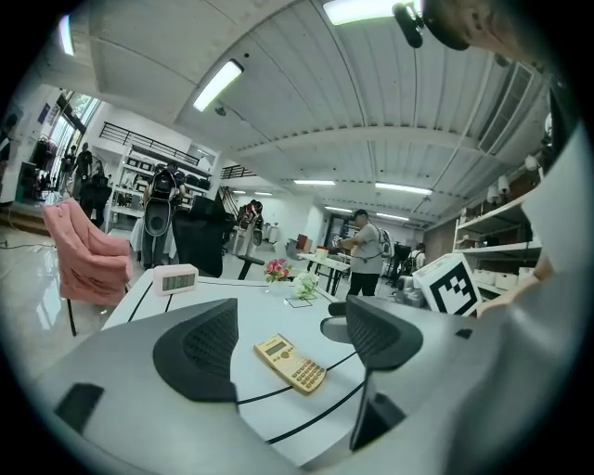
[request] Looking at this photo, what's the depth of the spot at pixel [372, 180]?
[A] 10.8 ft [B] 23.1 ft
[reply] A
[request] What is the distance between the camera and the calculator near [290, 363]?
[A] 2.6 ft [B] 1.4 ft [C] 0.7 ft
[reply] C
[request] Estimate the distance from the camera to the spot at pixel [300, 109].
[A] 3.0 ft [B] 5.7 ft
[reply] B
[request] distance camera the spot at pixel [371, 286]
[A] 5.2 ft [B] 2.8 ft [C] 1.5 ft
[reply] A
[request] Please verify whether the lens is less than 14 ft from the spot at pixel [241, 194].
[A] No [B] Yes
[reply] A
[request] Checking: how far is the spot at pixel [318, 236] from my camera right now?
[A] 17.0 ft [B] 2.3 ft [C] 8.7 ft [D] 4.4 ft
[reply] A
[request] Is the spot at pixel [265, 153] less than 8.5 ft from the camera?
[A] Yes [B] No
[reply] B
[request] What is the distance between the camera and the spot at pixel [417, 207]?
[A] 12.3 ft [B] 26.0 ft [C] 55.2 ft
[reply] A
